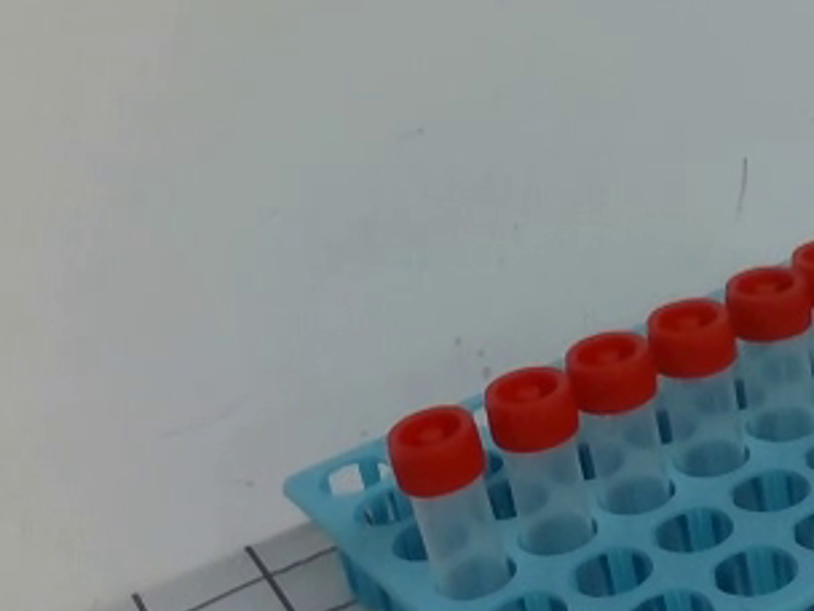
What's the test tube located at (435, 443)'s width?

Around 2.3 centimeters across.

